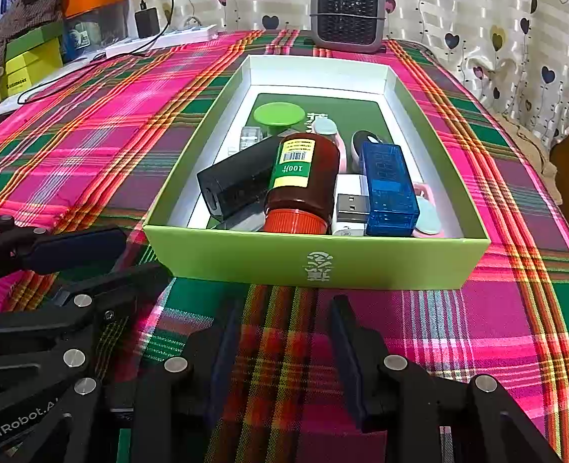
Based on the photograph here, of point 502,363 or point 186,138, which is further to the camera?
point 186,138

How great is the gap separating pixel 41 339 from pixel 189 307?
0.069 m

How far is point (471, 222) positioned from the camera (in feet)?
0.404

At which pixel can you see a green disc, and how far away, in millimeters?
(279, 114), 191 millimeters

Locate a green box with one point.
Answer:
[319,265]

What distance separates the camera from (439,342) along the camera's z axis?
4.53 inches

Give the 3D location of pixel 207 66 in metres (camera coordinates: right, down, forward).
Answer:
(-0.108, -0.232, 0.381)

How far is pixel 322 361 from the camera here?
0.113 metres

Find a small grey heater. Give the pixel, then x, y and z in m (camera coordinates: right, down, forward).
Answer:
[347, 13], at (0.100, -0.336, 0.386)

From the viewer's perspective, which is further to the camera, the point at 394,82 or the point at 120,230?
the point at 394,82

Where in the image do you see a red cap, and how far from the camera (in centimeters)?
(296, 222), 12.8 centimeters

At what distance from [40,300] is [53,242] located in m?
0.045

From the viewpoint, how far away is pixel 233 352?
0.096m

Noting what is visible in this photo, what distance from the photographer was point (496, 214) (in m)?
0.168

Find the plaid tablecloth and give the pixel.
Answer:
[83, 152]

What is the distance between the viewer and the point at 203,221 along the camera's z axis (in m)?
0.165

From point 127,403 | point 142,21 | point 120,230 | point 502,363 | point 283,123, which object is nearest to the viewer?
point 127,403

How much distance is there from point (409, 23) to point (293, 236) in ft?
2.633

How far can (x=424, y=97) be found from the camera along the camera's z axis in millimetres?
302

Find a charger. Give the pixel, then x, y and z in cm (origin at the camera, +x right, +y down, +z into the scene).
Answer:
(146,22), at (-29.4, -44.5, 50.1)

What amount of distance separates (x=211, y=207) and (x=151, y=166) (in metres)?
0.089

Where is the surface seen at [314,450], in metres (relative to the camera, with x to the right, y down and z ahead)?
(0.011, 0.077, 0.088)

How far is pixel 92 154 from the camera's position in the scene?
0.230 metres
